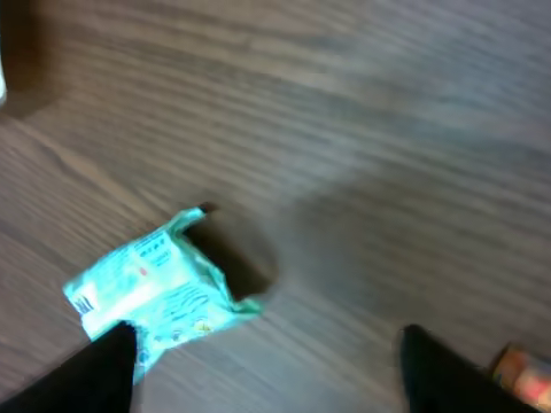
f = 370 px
To reach the teal packet at (x=149, y=281) starting at the orange packet at (x=540, y=379), which would be the wrong way to move in the image, right or left?

Right.

If a plate must go to the left of both the orange packet at (x=540, y=379) and the teal packet at (x=149, y=281) in the image, which one must it go beside, the teal packet at (x=149, y=281) or the orange packet at (x=540, y=379)?

The teal packet.

